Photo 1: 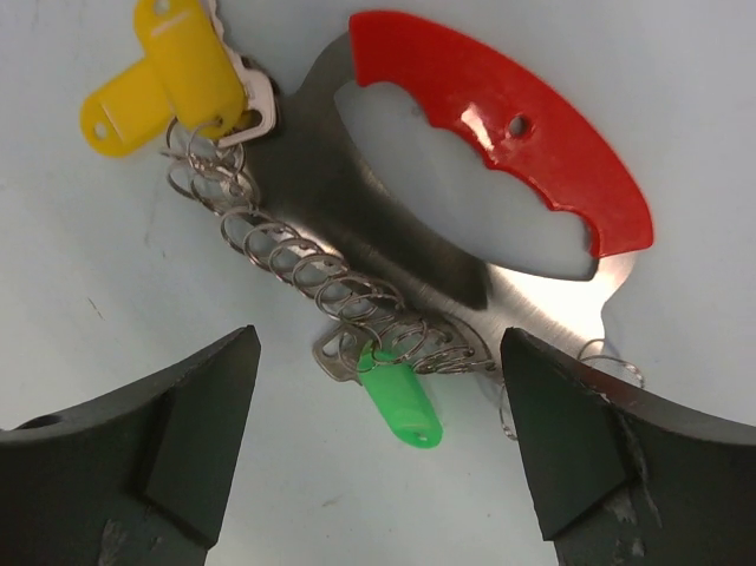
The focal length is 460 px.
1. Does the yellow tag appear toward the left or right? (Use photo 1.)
Left.
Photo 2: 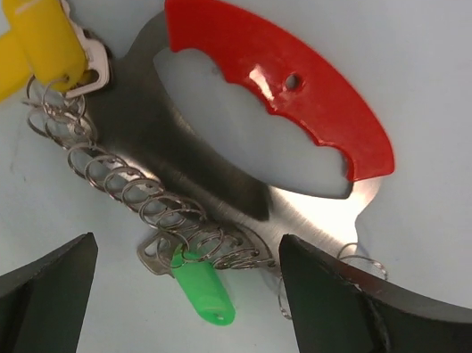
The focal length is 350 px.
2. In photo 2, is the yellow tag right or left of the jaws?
Left.
